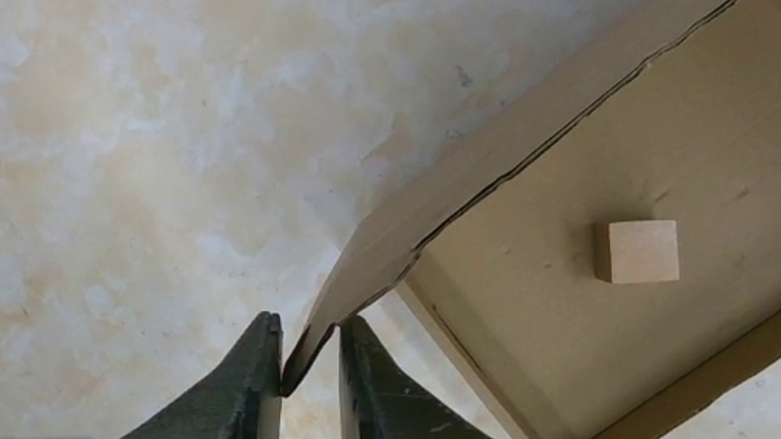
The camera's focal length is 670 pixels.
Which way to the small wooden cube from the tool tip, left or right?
right

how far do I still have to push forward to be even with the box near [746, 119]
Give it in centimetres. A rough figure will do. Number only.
13

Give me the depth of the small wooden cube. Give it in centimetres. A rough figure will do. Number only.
26

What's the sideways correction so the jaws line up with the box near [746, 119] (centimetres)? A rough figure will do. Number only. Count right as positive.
18

